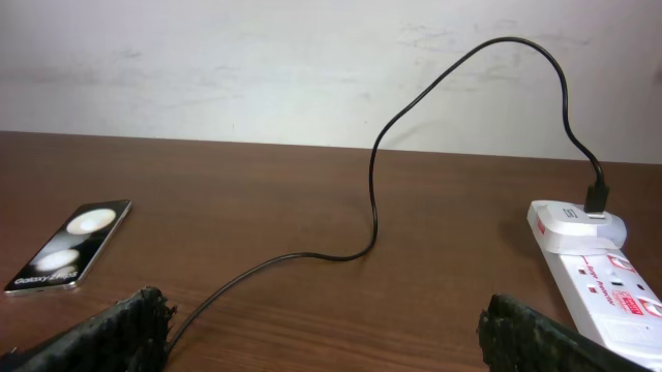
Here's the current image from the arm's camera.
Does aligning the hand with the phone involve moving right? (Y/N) N
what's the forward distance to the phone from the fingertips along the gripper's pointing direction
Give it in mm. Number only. 219
